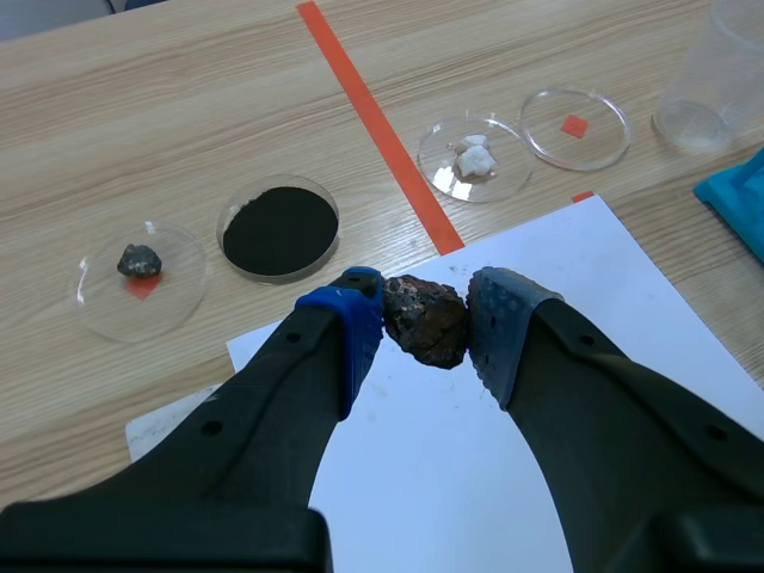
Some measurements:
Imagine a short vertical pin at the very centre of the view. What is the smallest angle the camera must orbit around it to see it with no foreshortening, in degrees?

62

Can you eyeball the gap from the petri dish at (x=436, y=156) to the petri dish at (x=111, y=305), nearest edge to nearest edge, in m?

0.174

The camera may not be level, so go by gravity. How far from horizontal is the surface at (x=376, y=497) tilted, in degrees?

1

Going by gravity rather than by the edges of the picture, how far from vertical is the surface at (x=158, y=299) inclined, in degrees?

90

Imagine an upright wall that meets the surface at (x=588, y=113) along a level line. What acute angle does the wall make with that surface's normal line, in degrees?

0

